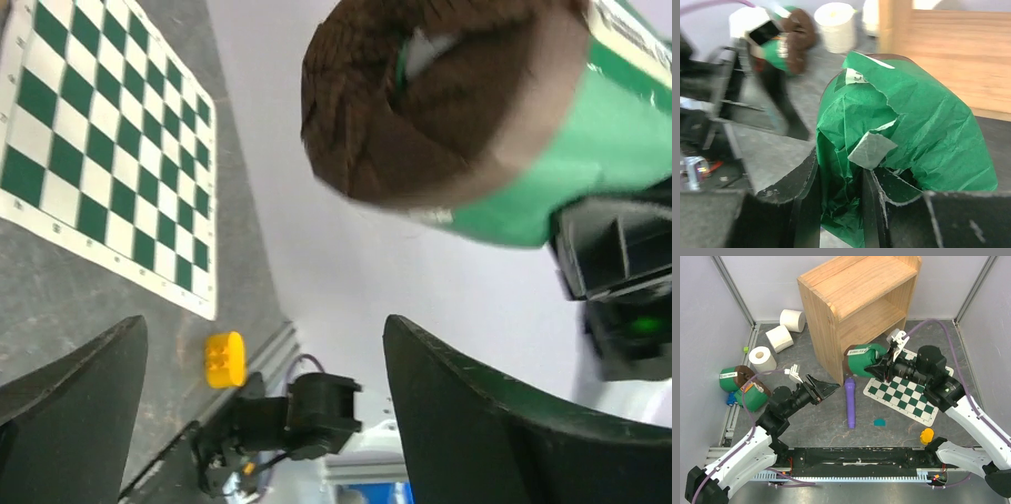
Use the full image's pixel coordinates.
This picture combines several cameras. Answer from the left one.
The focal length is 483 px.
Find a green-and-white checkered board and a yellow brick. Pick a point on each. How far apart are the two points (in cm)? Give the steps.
Green-and-white checkered board: pixel (115, 144), depth: about 46.7 cm
Yellow brick: pixel (225, 359), depth: about 55.1 cm
Offset across the image: about 24.5 cm
Depth offset = 55.1 - 46.7 = 8.4 cm
Total distance = sqrt(offset across the image^2 + depth offset^2) = sqrt(24.5^2 + 8.4^2) = 25.9 cm
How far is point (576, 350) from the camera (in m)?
0.736
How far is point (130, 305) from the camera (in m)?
0.446
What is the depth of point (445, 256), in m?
0.765
